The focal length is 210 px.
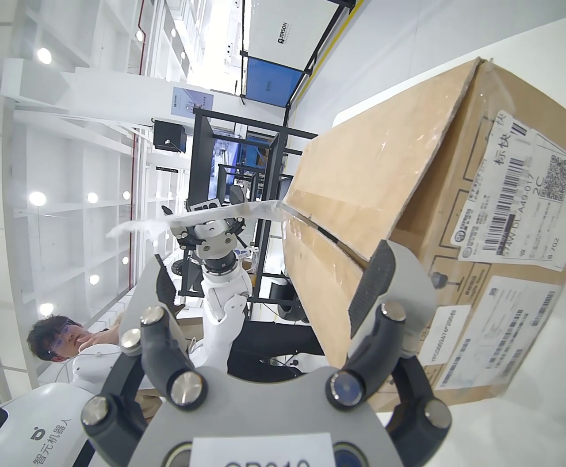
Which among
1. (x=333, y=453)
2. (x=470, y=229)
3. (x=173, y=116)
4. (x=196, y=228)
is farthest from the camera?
(x=173, y=116)

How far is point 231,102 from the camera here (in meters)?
3.61

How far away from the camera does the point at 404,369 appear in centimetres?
7.6

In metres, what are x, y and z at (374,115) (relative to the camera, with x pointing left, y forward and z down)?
(-0.078, 0.173, -0.095)

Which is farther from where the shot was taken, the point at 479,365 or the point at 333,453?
the point at 479,365

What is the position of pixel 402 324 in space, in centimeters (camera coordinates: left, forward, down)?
(-4.2, 7.2, 3.2)

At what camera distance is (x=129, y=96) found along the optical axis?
3.49 meters

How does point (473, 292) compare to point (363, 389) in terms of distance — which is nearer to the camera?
point (363, 389)

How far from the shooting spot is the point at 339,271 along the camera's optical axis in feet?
0.56

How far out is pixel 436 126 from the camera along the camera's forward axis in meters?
0.11

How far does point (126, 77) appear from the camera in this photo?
3.40 m

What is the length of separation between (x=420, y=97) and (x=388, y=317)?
14.0 cm

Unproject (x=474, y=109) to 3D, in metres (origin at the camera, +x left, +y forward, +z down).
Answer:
(-0.102, 0.104, -0.064)

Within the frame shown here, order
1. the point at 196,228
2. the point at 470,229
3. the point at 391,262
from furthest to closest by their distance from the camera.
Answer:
the point at 196,228 > the point at 470,229 > the point at 391,262

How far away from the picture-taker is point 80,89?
10.924 feet

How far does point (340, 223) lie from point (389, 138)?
0.227ft

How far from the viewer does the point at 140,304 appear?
86mm

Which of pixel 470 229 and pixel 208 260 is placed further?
pixel 208 260

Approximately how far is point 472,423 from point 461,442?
0.098ft

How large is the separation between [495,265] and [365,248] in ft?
0.30

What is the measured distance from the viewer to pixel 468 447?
203mm

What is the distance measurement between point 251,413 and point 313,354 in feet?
3.60

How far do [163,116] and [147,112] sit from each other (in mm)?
282
